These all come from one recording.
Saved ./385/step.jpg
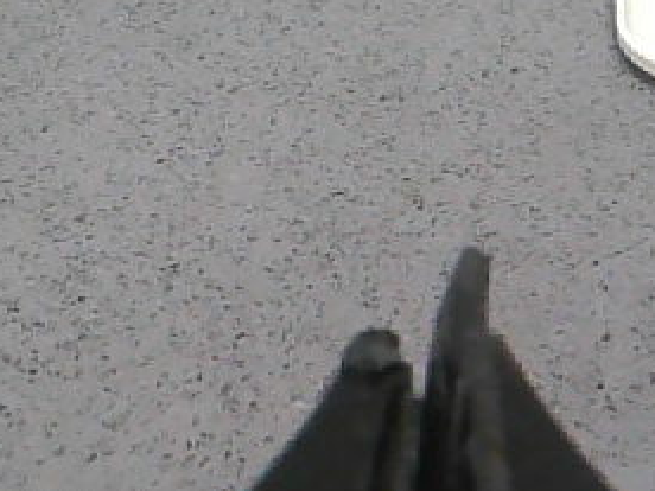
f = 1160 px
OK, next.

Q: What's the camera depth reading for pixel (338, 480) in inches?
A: 3.6
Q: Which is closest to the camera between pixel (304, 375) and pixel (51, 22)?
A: pixel (304, 375)
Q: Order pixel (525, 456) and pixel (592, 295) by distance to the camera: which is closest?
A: pixel (525, 456)
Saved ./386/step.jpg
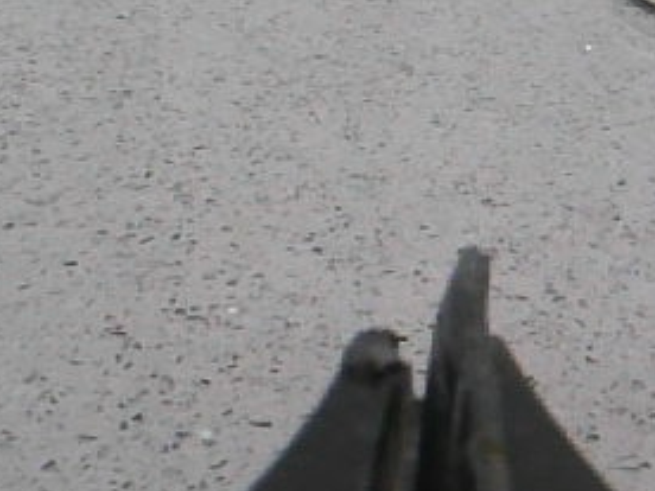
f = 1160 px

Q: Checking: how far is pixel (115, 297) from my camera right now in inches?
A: 10.0
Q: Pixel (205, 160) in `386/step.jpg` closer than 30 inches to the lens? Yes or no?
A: Yes
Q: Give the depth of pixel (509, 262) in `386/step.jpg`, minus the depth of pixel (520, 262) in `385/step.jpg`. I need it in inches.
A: -4.4
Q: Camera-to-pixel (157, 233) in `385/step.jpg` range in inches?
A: 15.9
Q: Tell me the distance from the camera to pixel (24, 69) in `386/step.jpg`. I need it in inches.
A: 13.7
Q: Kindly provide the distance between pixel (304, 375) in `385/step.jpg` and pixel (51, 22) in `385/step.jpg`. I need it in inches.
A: 8.9
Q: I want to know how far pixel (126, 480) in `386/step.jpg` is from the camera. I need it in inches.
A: 8.2
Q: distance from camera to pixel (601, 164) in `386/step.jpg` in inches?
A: 12.4
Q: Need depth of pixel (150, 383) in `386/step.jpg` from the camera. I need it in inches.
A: 9.1
